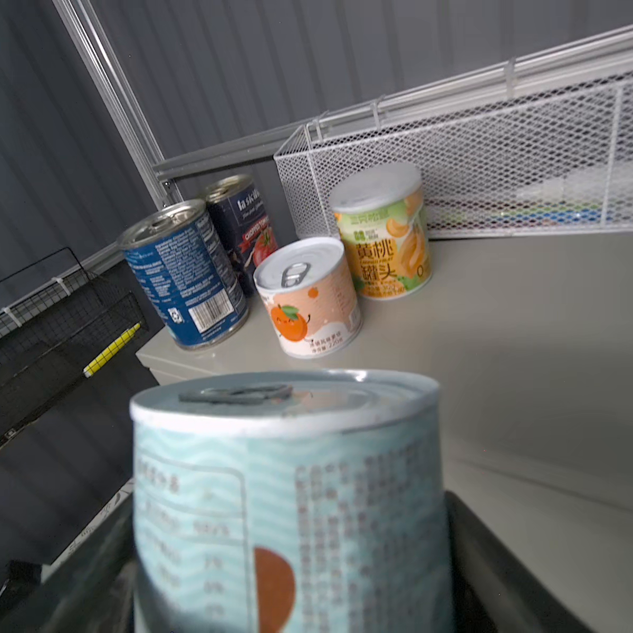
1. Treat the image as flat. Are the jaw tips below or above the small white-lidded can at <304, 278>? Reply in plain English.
The jaw tips appear below the small white-lidded can at <304, 278> in the image.
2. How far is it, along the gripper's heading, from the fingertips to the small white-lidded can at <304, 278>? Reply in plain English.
Roughly 7.1 in.
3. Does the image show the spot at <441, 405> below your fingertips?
No.
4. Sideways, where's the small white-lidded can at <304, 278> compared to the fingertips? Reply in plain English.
Best guess: 0.4 in right.
